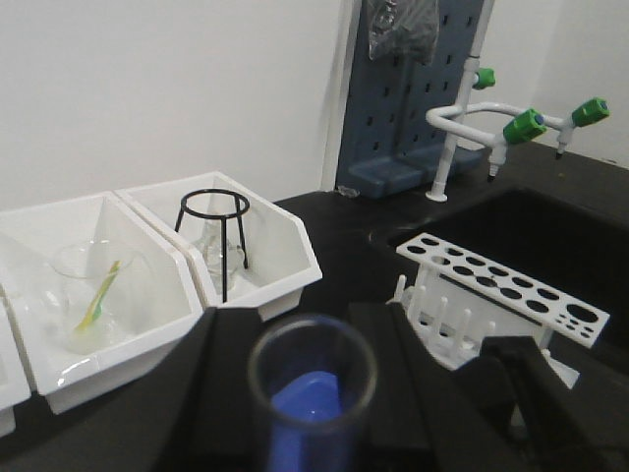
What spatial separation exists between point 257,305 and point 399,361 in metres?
0.449

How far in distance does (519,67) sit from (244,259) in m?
1.072

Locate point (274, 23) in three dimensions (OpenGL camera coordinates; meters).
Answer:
(-0.045, 0.304, -0.757)

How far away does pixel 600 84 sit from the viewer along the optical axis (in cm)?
136.2

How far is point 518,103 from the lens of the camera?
145.0cm

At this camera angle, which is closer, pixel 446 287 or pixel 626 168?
pixel 446 287

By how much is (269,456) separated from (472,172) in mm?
1177

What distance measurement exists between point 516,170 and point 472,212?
0.310m

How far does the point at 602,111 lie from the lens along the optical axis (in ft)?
2.723

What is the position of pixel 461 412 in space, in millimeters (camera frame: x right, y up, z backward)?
(26, -32, -82)

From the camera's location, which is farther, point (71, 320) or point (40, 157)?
point (40, 157)

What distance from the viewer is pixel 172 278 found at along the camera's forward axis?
0.497 metres

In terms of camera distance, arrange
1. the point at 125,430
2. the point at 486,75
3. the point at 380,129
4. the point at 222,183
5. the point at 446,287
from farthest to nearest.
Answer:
the point at 380,129 > the point at 486,75 > the point at 222,183 > the point at 446,287 > the point at 125,430

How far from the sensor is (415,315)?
57.8 cm

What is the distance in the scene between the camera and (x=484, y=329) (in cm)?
53.4

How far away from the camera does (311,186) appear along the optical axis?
3.173 ft

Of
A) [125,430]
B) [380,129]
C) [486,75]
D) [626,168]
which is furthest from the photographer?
[626,168]

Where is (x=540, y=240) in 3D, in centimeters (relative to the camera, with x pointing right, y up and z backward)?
(52.2, -4.9, -108.0)

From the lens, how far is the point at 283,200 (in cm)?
92.5

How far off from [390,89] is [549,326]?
0.601 m

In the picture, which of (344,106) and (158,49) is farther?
(344,106)

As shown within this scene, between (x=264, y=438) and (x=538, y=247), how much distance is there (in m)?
1.123

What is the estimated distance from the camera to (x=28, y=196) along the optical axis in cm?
61.3
